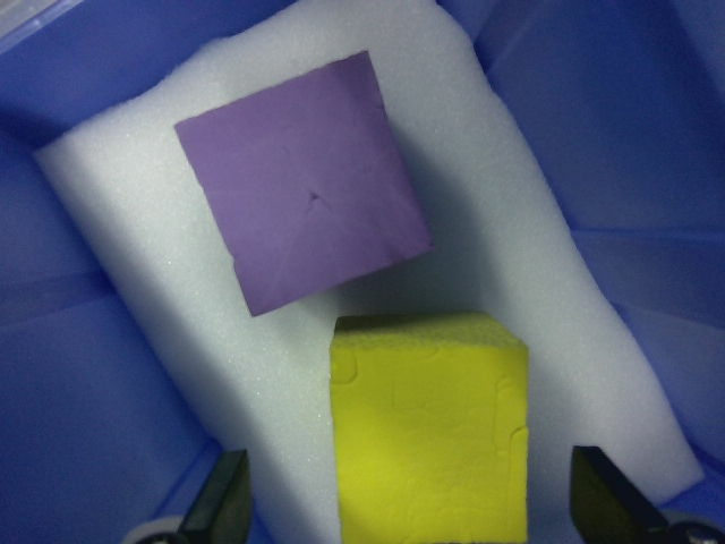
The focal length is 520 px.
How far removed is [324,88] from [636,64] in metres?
0.078

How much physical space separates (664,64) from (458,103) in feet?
0.325

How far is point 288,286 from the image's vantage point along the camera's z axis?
151 mm

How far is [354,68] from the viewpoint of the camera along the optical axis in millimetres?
145

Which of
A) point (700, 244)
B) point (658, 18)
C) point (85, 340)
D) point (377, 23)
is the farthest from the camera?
point (377, 23)

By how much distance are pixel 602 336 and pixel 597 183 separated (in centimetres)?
7.4

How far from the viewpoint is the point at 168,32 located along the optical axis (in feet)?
0.634

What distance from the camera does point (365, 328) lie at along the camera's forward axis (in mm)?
186

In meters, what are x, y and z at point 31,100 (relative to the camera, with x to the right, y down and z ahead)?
(-0.122, -0.063, 0.190)

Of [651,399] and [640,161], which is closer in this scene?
[640,161]

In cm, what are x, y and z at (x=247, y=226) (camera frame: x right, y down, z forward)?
(-3.4, -1.3, 14.9)

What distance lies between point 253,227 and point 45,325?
78 millimetres

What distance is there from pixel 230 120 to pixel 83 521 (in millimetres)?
117

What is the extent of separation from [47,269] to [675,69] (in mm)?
195

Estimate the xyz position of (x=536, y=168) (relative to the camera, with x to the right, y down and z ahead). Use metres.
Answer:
(0.067, -0.041, 0.208)

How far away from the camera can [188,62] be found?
205mm

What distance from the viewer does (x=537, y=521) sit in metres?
0.221

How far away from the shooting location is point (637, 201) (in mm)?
154

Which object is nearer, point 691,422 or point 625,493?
point 625,493

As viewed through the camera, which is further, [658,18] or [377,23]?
[377,23]

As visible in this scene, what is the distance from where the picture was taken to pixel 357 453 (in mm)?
157

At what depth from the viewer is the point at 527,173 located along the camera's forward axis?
209 mm

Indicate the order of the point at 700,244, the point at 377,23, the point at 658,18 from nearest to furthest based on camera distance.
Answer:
the point at 658,18 → the point at 700,244 → the point at 377,23
